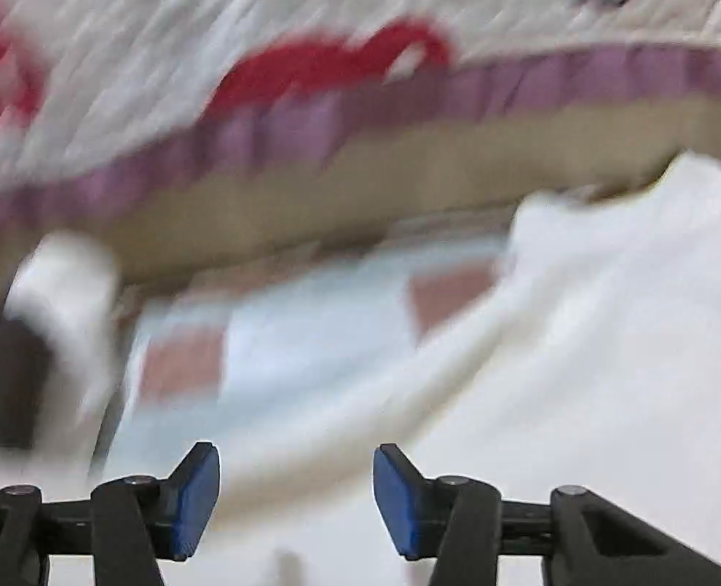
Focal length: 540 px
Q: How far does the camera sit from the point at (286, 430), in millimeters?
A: It's roughly 245 millimeters from the lens.
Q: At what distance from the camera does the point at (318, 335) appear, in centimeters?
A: I'd estimate 37.8 centimeters.
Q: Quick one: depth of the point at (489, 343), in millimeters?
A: I'd estimate 306 millimeters.
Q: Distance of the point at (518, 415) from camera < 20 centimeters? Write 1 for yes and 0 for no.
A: 0
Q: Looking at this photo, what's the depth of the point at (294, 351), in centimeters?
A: Depth: 37.0 centimeters.
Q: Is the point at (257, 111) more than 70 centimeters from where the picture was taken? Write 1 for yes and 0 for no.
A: 0
